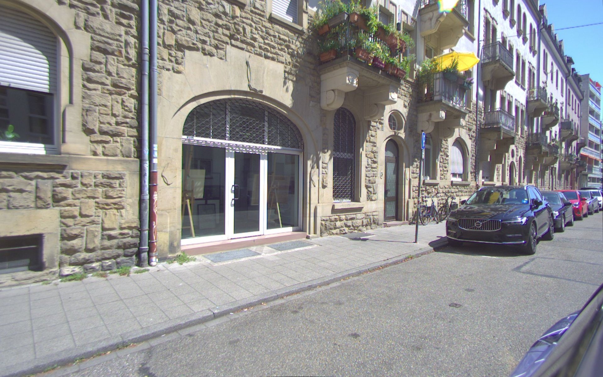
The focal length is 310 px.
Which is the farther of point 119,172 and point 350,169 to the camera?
point 350,169

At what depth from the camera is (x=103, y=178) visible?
502 centimetres

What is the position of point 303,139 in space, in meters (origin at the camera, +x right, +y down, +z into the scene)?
(0.17, -1.19, 8.48)

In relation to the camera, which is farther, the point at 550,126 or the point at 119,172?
the point at 550,126

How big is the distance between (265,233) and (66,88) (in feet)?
15.7

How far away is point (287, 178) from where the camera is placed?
8.88 m

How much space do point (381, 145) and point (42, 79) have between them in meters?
8.90

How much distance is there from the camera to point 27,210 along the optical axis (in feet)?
14.5

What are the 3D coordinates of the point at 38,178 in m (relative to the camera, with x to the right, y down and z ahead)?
(-3.74, -0.09, 4.49)

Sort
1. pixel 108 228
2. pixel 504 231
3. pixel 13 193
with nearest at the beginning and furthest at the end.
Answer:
pixel 13 193
pixel 108 228
pixel 504 231

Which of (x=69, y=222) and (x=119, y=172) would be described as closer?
(x=69, y=222)

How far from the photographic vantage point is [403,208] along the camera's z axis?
38.8 ft

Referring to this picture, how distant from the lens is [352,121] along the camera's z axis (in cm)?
1008

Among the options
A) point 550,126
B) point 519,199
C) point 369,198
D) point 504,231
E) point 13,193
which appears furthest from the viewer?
point 550,126

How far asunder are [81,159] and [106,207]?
0.81 m

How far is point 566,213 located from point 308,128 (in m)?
9.94

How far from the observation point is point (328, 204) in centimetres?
870

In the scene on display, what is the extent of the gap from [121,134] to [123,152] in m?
0.28

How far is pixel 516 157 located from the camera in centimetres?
2199

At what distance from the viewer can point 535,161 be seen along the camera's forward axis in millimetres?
24462

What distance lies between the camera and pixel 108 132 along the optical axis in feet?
16.8

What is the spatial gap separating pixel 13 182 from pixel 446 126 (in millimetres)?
14095

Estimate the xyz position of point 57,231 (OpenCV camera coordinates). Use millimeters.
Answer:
(-3574, 663, 4632)
